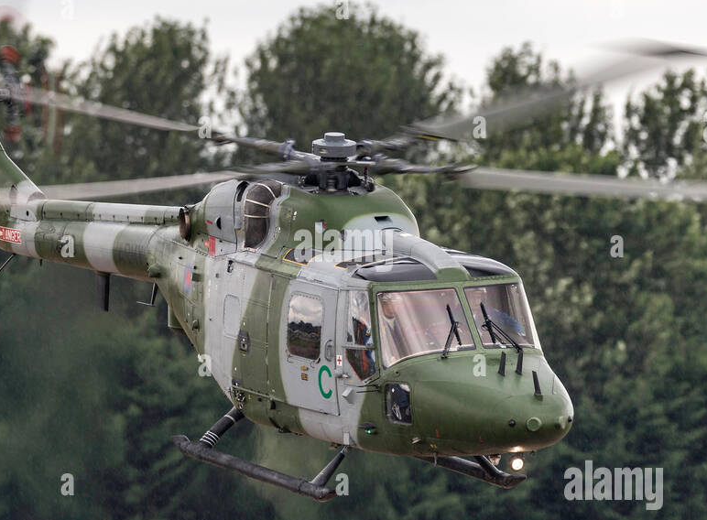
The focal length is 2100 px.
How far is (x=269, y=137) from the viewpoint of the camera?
262 feet

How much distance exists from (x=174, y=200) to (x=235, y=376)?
45.6 metres

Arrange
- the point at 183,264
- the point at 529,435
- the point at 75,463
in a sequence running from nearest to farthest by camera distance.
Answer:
the point at 529,435
the point at 183,264
the point at 75,463

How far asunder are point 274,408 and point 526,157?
4954 cm

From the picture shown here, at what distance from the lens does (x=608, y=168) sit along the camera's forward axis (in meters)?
76.7

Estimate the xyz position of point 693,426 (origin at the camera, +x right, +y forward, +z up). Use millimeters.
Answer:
(12055, 74232, -5890)

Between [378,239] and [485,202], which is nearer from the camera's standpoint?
[378,239]

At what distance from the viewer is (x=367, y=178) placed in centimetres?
2908

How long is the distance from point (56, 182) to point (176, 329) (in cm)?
4159

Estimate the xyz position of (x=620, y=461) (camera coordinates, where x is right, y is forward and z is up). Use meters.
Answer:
(9.31, 73.01, -7.04)

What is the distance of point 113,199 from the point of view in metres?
61.7

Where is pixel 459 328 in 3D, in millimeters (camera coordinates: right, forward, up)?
(1355, 26841, -874)

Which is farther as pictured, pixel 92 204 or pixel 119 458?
pixel 119 458

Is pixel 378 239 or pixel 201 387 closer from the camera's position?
pixel 378 239

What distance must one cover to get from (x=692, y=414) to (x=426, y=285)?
157 feet

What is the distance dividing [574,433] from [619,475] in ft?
10.4

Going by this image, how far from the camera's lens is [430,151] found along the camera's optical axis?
77.0 meters

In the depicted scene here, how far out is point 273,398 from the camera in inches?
1112

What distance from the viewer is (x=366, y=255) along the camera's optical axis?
27708mm

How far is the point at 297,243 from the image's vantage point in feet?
93.3

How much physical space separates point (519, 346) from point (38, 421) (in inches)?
1636

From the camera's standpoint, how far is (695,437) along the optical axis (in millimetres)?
73227

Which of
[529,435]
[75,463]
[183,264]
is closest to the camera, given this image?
[529,435]
